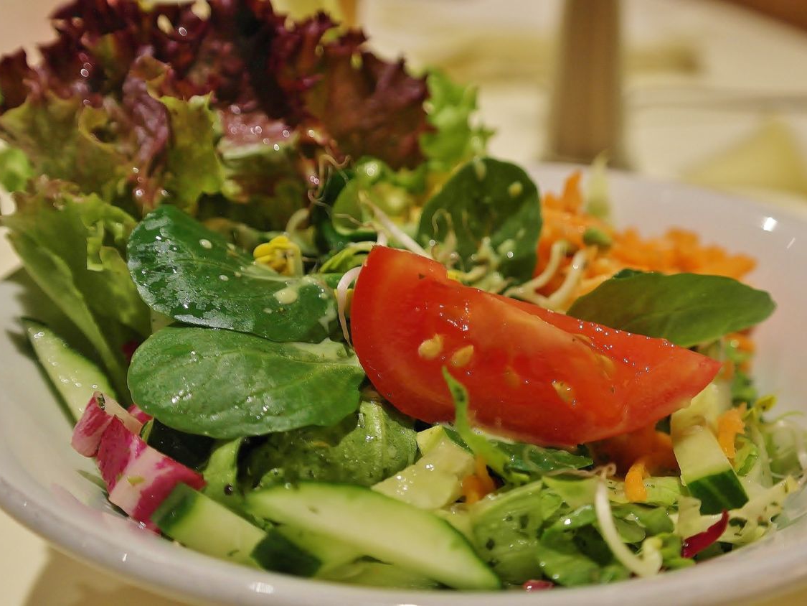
What's the camera depth reading for the red tomato slice at x=510, y=356 (inches)? No need to be exact. Answer: approx. 7in
the depth at the green cucumber at x=376, y=530 (inches)? No need to be exact. Answer: approx. 6in
